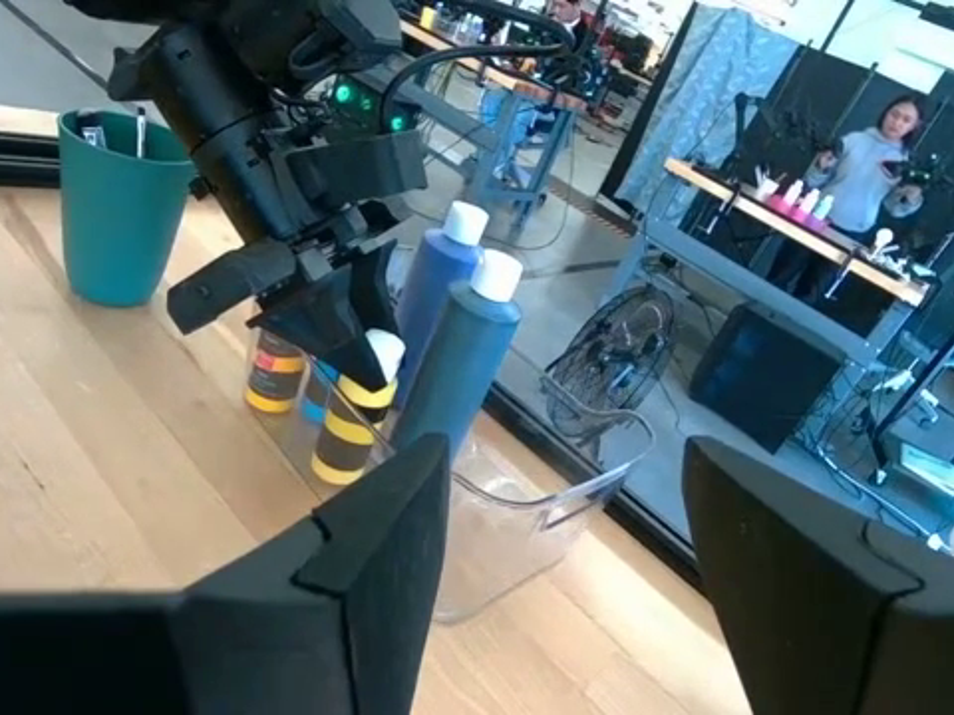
sideways + vertical offset from gripper axis to the teal cup
26.9 cm left / 0.6 cm up
Determine whether the blue bottle @ <474, 330> is within 40 cm of the end-effector fingertips. Return a boolean.
true
How far past the fingertips, in the pointing direction, is the teal cup?
34.0 cm
